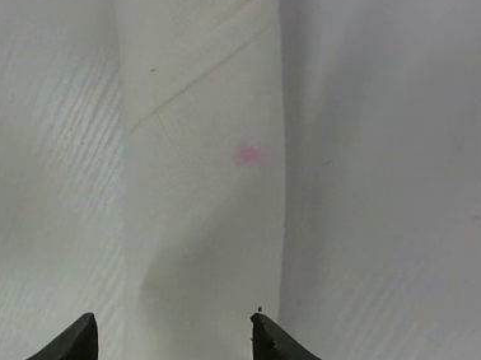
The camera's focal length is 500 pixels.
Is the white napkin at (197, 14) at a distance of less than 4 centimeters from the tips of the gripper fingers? Nope
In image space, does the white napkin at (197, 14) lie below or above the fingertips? Above
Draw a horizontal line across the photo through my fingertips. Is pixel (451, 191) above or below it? Above
